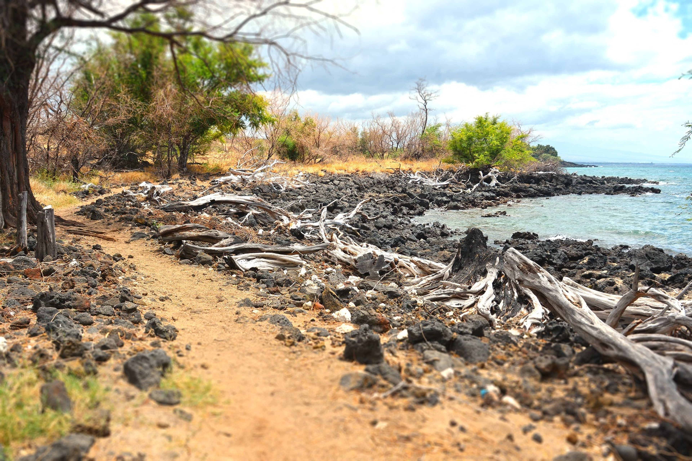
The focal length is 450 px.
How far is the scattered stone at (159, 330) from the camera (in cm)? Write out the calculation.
Edge pixels: (146, 324), (176, 335)
Real size ≈ 33.1 cm
Apparent size = √((176 − 146)² + (335 − 324)²) = 32 px
Distance = focal length × real size ÷ apparent size = 450 × 33.1 ÷ 32 = 465.5 cm
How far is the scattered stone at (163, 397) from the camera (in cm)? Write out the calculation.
Edge pixels: (149, 397), (181, 397)
Real size ≈ 22.4 cm
Apparent size = 181 − 149 = 32 px
Distance = focal length × real size ÷ apparent size = 450 × 22.4 ÷ 32 = 315.0 cm
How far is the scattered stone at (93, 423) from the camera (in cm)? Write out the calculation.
Edge pixels: (70, 430), (110, 430)
Real size ≈ 23.9 cm
Apparent size = 110 − 70 = 40 px
Distance = focal length × real size ÷ apparent size = 450 × 23.9 ÷ 40 = 268.9 cm
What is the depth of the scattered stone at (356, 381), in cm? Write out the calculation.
Edge pixels: (339, 383), (377, 378)
Real size ≈ 29.8 cm
Apparent size = √((377 − 339)² + (383 − 378)²) = 38 px
Distance = focal length × real size ÷ apparent size = 450 × 29.8 ÷ 38 = 352.9 cm
